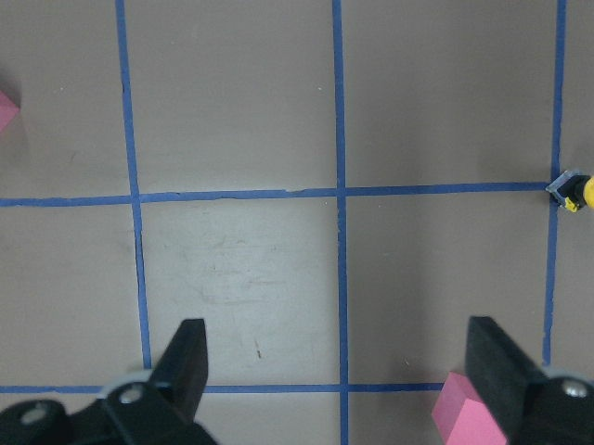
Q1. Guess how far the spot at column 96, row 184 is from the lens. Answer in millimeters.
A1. around 501 millimetres

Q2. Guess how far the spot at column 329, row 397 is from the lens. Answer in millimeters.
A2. around 526 millimetres

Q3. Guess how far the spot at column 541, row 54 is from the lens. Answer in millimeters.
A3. around 471 millimetres

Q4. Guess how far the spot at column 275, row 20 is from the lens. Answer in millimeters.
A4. around 474 millimetres

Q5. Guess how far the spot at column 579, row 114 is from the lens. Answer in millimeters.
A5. around 477 millimetres

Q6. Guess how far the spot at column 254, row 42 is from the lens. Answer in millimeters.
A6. around 477 millimetres

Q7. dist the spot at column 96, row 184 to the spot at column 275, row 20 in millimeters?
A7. around 274 millimetres

